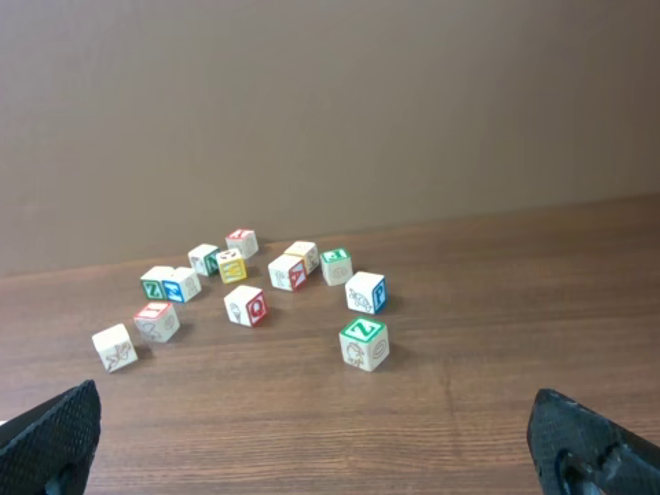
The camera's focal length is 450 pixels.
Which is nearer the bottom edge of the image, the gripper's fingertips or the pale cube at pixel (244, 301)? the gripper's fingertips
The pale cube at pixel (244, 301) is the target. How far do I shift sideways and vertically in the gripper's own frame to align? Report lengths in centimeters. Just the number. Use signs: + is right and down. -7.4, 16.9
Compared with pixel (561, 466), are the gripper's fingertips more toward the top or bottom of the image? top
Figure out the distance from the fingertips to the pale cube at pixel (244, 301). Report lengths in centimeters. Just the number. 36.8
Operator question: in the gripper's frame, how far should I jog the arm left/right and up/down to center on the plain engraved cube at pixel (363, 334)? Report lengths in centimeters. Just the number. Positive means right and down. 3.9, 15.0
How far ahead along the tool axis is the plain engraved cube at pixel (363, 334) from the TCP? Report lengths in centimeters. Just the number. 23.7
